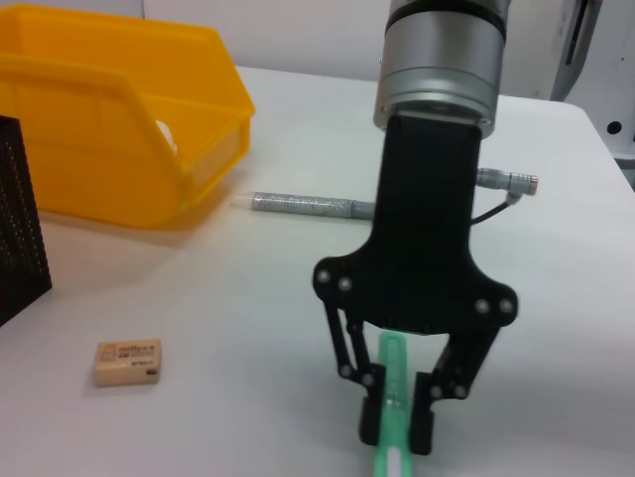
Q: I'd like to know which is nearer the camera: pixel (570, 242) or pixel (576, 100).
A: pixel (570, 242)
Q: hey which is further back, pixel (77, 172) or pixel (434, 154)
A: pixel (77, 172)
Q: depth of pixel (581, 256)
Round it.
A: 0.46 meters
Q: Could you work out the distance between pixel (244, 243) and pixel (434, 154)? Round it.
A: 0.22 meters
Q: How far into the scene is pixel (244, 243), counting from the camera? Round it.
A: 0.44 meters
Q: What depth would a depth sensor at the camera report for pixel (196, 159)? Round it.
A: 0.42 meters
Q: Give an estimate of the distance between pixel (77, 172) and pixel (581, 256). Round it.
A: 0.37 meters
